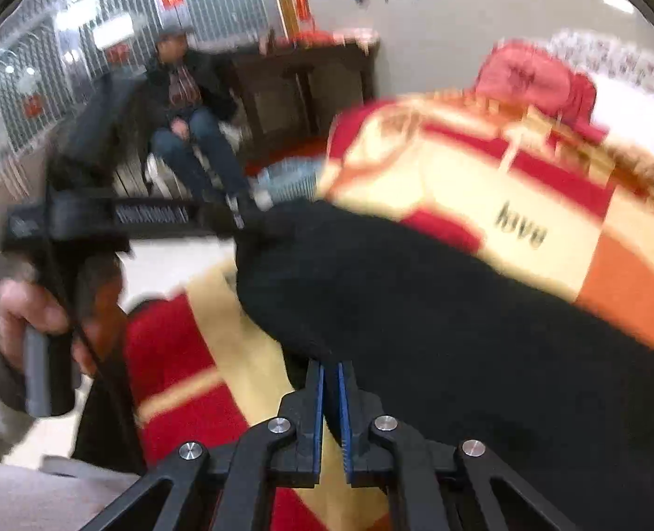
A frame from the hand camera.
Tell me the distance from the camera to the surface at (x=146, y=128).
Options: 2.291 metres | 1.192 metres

1.192 metres

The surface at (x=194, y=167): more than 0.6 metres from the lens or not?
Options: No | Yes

Yes

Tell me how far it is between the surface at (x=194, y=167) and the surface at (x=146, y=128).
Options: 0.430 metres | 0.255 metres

0.430 metres

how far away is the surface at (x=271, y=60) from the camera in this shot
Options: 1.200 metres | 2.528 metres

1.200 metres

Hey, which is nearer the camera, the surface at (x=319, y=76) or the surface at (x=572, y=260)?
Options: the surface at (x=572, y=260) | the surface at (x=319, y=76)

the surface at (x=572, y=260)

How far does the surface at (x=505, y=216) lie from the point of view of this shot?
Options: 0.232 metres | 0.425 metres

0.232 metres

